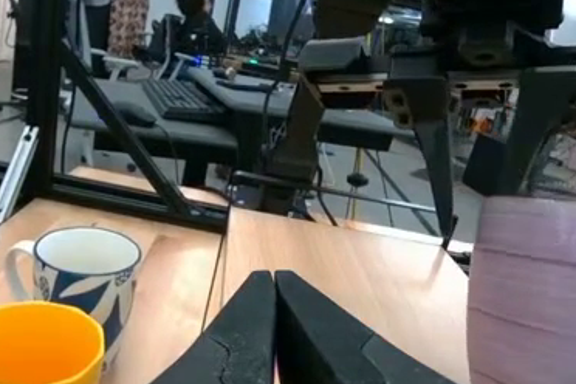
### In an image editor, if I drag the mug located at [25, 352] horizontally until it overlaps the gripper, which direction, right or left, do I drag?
Right

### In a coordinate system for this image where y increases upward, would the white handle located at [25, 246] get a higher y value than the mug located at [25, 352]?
Yes

